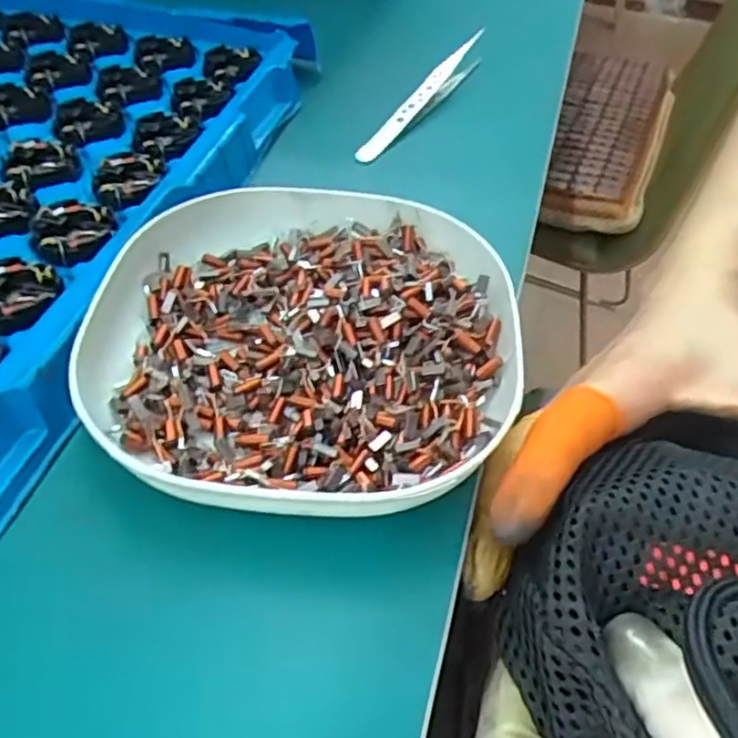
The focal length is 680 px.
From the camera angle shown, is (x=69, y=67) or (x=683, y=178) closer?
(x=69, y=67)

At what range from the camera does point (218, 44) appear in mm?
366

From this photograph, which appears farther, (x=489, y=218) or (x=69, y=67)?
(x=489, y=218)

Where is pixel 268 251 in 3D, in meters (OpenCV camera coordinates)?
(-0.039, -0.045, 0.261)

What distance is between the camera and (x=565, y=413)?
0.21 m

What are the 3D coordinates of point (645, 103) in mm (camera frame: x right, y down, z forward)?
(384, -369, 940)

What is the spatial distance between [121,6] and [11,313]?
0.24m

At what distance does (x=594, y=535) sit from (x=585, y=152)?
75.9 cm

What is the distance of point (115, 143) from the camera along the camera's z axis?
0.31 meters

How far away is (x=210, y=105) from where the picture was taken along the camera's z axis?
0.33m

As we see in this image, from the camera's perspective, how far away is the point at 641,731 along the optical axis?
15.2 cm

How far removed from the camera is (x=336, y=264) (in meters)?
0.24

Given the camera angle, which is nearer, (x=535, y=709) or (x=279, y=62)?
(x=535, y=709)

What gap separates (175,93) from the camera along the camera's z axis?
13.01 inches

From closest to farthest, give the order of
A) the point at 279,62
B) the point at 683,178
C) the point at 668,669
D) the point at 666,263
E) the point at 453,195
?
the point at 668,669, the point at 666,263, the point at 279,62, the point at 683,178, the point at 453,195

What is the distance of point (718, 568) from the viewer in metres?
0.17

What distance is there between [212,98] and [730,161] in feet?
0.80

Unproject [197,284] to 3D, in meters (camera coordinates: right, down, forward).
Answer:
(-0.063, -0.031, 0.249)

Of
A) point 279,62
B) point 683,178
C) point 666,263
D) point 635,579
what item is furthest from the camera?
point 683,178

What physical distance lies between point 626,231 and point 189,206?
25.47 inches

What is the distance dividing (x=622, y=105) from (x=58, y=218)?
34.54 inches

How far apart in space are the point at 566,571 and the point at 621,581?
0.02 metres

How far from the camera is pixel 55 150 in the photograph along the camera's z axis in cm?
29.4
